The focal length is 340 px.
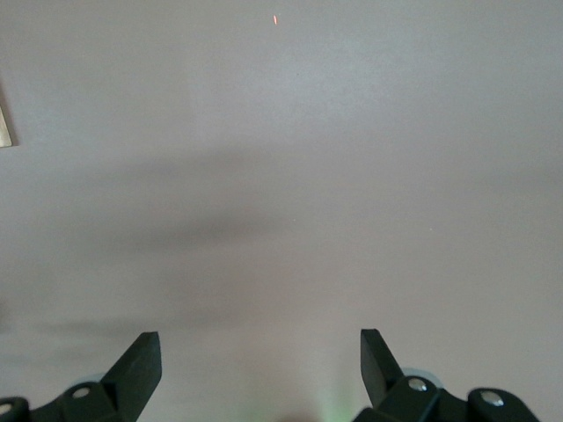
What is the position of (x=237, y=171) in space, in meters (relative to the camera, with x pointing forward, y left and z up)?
(0.543, 0.074, 0.064)

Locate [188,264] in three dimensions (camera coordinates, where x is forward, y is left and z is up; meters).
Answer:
(0.582, 0.163, -0.089)

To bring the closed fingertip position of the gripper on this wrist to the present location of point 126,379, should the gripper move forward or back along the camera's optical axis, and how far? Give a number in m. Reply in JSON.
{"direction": "back", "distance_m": 0.047}

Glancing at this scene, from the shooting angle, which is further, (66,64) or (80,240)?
(80,240)

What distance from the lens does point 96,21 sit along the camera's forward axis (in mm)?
479

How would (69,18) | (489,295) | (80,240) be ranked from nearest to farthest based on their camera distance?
(69,18), (80,240), (489,295)

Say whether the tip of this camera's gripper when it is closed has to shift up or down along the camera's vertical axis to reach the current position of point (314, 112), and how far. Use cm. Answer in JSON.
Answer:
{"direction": "up", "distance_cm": 21.2}

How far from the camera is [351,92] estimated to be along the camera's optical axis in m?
0.515

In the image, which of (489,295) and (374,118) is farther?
(489,295)

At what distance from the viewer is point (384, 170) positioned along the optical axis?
549 millimetres

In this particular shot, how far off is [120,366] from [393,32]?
0.537 m

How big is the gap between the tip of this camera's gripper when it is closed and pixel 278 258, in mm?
421

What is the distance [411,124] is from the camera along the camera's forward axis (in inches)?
20.89

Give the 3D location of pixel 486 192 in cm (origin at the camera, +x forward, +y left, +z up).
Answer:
(56.4, -33.8, 3.2)

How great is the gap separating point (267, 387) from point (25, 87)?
0.651 m

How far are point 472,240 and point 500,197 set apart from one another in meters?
0.085

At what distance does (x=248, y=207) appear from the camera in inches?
21.99

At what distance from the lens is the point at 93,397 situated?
10.1cm

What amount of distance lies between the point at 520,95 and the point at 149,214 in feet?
2.020

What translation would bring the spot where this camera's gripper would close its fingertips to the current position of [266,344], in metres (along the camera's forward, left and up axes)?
(0.467, 0.020, -0.185)

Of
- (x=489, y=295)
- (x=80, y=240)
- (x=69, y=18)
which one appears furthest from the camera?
(x=489, y=295)

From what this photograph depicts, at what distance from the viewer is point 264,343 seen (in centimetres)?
63.0

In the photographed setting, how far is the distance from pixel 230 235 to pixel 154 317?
0.212 m

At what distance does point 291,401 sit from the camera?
668mm

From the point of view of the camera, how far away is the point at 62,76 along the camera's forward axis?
49.7cm

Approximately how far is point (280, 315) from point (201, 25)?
1.590ft

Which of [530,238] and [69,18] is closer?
[69,18]
